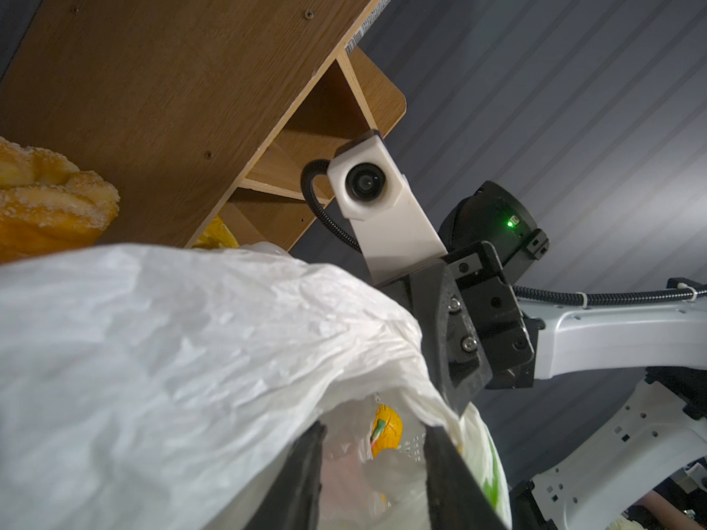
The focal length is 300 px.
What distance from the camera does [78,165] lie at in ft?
1.115

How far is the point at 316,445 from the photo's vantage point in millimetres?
81

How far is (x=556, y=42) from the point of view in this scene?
0.529 m

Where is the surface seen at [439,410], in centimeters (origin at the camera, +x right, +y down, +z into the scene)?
(2.8, 4.3, 9.3)

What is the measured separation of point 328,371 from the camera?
7.7cm

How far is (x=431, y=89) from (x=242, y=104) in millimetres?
438

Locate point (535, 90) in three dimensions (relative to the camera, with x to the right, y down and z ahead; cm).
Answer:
(35.0, -31.3, 54.8)

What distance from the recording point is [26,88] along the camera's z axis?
1.122ft

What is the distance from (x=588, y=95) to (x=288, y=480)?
73.5 cm

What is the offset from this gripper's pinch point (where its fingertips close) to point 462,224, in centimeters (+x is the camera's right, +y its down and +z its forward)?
(8.4, -8.2, 14.4)

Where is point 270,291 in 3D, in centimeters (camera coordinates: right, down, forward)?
(-1.9, 0.6, 7.2)

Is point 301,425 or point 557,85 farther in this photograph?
point 557,85

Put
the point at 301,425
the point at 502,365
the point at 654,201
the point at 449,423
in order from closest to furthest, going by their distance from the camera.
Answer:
the point at 301,425 → the point at 449,423 → the point at 502,365 → the point at 654,201

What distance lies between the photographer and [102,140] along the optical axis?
0.330 m

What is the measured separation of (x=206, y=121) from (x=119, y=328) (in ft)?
0.995

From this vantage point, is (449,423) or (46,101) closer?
(449,423)

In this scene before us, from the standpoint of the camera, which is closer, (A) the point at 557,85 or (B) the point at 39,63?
(B) the point at 39,63

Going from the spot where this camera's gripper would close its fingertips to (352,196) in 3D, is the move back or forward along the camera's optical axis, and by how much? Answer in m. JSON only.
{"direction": "forward", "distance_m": 0.064}

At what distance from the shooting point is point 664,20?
0.488 meters

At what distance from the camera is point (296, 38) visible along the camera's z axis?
0.898 ft

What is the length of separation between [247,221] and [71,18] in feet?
1.147

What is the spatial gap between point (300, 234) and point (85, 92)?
358mm

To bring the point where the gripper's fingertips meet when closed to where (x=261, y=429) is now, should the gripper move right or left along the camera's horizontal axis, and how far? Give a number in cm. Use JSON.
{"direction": "left", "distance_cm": 2.5}

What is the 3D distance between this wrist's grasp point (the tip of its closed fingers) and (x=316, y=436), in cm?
2.0

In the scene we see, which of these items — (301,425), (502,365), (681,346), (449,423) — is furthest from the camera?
(681,346)

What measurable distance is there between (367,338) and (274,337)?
31 millimetres

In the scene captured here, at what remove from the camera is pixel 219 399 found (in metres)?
0.063
